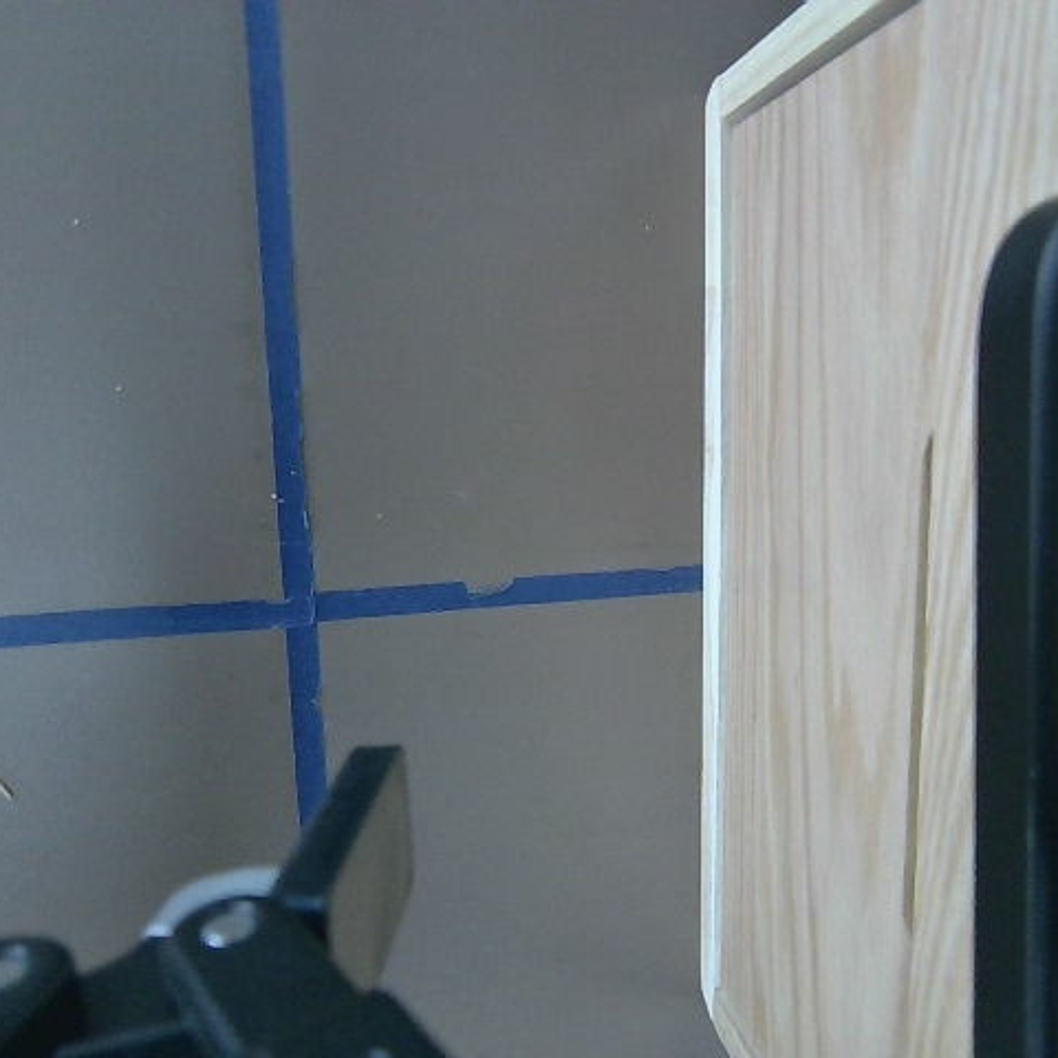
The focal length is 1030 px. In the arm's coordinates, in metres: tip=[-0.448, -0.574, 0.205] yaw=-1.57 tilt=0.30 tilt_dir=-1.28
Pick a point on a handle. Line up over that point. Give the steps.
Handle: pixel (1026, 552)
Spot straight below the gripper: (522, 573)
Error right in the image ≈ 0.029 m
Error up in the image ≈ 0.039 m
Image right, in the arm's axes = (cos(yaw), sin(yaw)) = (cos(-1.57), sin(-1.57)) = (0.001, -1.000)
Image up, in the arm's axes = (-sin(yaw), cos(yaw)) = (1.000, 0.001)
Move = error right × image right + error up × image up = 0.029 × (0.001, -1.000) + 0.039 × (1.000, 0.001) = (0.039, -0.029) m
New position = tip + move = (-0.448, -0.574) + (0.039, -0.029) = (-0.409, -0.603) m
Length of the move = √(0.039² + (-0.029)²) = 0.049 m
Lined up already (within 0.02 m)? 0.049 ≥ 0.02, so no
